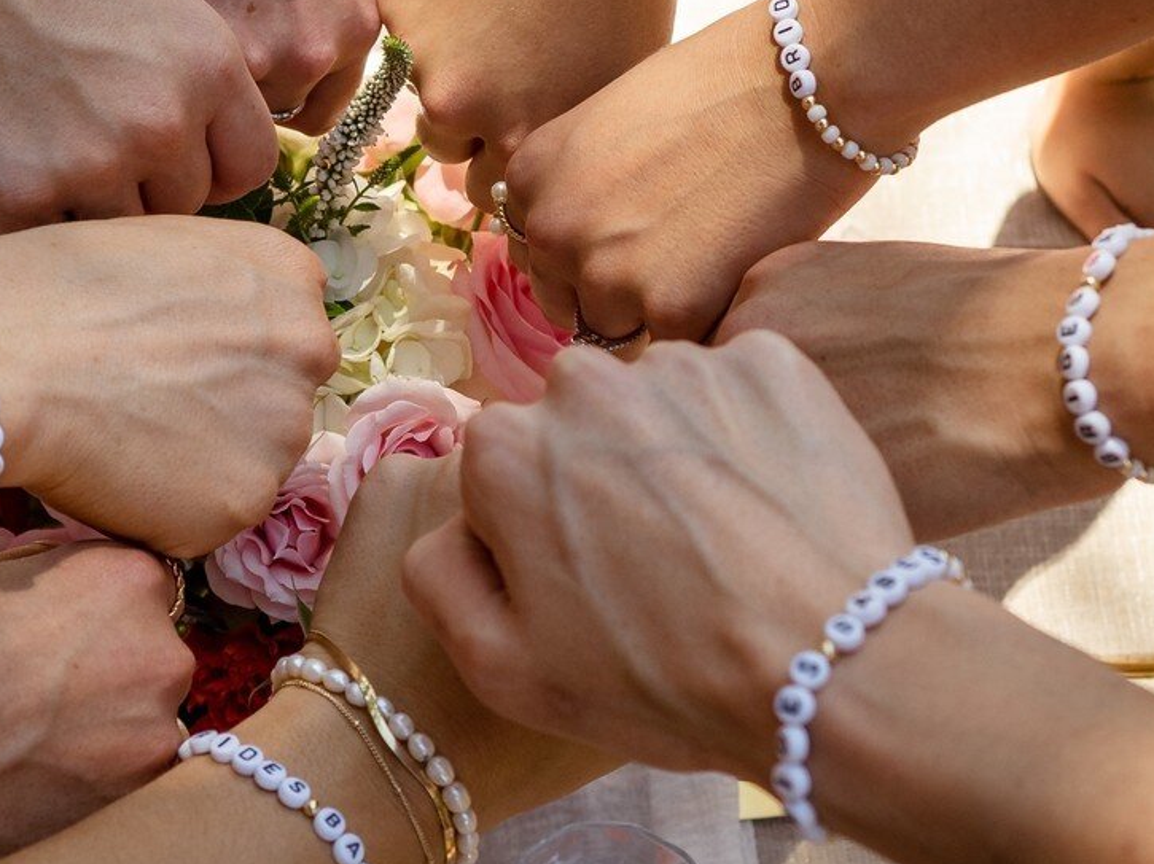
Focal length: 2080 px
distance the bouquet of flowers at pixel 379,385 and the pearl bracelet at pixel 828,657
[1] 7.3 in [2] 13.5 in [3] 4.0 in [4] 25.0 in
[1]
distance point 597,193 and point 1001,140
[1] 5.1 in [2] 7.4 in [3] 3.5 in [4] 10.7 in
[4]
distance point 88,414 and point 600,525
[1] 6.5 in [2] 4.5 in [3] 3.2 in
[1]
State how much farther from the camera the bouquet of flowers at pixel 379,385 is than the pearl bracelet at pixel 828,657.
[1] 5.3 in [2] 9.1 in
[1]
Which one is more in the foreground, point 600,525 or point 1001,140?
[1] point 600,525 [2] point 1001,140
[1]
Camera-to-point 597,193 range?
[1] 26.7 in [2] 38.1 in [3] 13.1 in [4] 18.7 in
[1]
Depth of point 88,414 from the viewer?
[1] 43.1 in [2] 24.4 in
[2]
